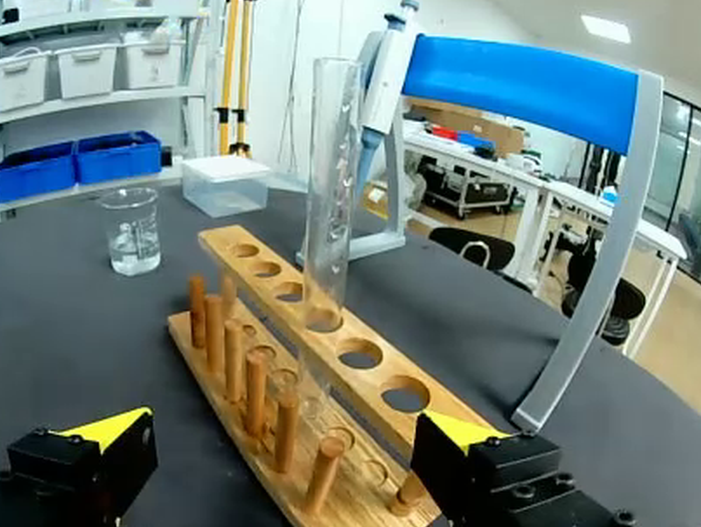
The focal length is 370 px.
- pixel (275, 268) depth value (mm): 233
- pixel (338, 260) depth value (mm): 166
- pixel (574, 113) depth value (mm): 221
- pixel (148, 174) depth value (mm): 1525
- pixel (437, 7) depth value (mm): 3040
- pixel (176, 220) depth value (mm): 496
